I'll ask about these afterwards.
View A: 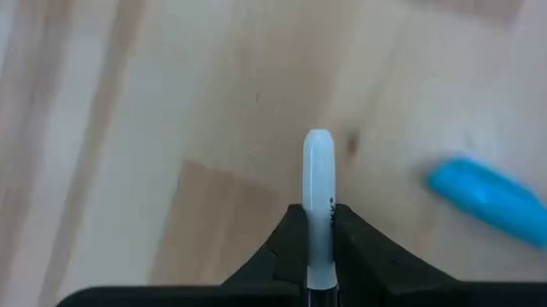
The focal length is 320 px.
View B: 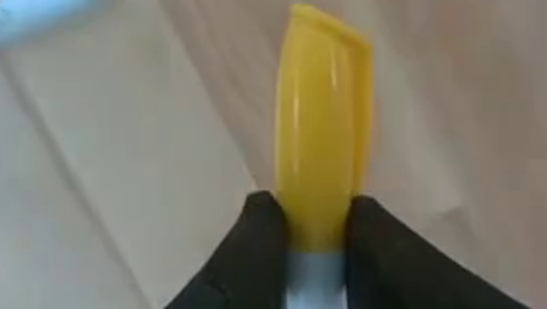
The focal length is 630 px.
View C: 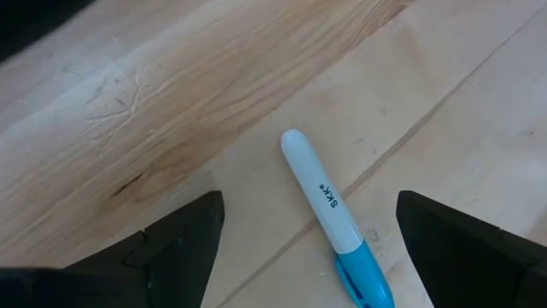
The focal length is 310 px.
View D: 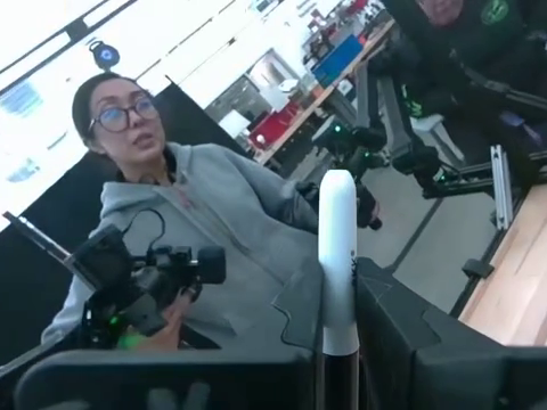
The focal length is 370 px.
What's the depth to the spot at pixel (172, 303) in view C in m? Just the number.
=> 0.071
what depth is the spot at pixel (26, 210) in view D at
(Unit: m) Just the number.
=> 2.005
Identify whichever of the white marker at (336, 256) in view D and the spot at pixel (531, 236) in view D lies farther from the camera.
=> spot at pixel (531, 236) in view D
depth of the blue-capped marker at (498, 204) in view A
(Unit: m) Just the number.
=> 0.082
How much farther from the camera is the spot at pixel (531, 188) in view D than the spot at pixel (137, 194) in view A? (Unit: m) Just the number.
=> 0.534
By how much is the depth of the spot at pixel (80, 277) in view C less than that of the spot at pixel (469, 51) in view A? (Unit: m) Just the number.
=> 0.047
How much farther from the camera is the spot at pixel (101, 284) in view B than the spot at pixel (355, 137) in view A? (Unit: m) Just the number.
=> 0.068
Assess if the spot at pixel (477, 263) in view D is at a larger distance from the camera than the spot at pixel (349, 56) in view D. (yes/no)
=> No
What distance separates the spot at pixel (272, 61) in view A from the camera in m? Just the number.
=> 0.101
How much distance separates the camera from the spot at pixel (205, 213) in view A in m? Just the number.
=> 0.108
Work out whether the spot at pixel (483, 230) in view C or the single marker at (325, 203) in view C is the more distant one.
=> single marker at (325, 203) in view C
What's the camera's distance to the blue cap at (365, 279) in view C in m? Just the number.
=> 0.121
